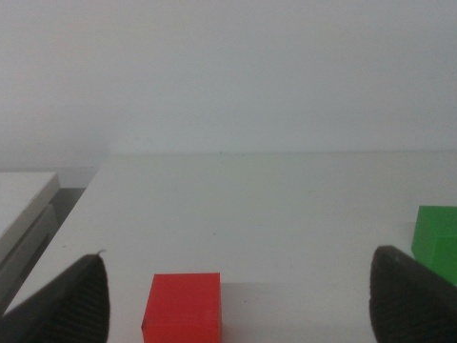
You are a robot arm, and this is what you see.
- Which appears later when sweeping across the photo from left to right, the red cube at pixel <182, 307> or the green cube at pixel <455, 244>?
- the green cube
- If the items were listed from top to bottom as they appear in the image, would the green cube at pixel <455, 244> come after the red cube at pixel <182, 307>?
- no
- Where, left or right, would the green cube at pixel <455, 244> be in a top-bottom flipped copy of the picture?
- right
